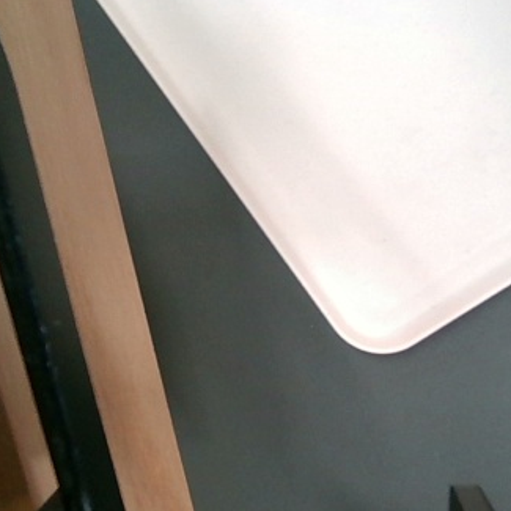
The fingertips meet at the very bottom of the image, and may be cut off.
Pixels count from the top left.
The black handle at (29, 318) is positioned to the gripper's left.
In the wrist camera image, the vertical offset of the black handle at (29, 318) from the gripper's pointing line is 0.051m up.
